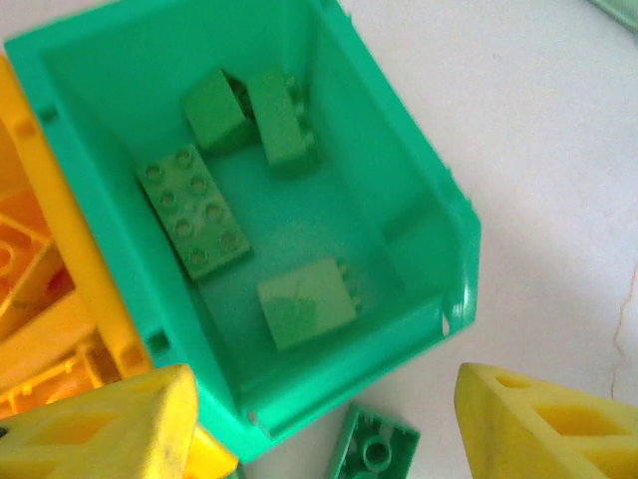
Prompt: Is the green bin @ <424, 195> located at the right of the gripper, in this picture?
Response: Yes.

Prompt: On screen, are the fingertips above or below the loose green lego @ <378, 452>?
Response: In the image, the fingertips are above the loose green lego @ <378, 452>.

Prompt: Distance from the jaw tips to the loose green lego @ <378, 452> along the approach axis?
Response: About 4.9 cm along the axis.

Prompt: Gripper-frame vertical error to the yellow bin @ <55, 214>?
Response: A correction of 2.3 cm up.

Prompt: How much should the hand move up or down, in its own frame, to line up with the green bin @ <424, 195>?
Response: Go 2.2 cm up.

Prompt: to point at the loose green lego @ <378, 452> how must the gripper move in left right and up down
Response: It needs 2.5 cm right and 9.3 cm down.

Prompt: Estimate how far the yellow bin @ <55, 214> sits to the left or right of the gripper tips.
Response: 9.1 cm left, more or less.

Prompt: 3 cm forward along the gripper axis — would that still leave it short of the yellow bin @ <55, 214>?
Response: Yes.

